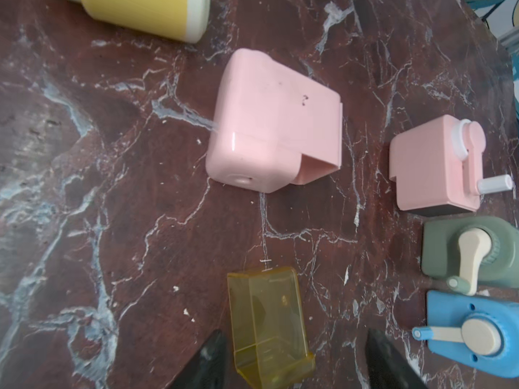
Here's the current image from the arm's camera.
[request] Before grasping the pink sharpener @ 273,128, what lateral and vertical alignment move is needed?
1) 14 millimeters to the left, 62 millimeters down 2) 14 millimeters to the left, 62 millimeters up
[reply] 2
[request] By how much should the gripper move forward to bring its tips level with the pink sharpener @ 273,128?
1) 76 millimeters 2) 154 millimeters
[reply] 1
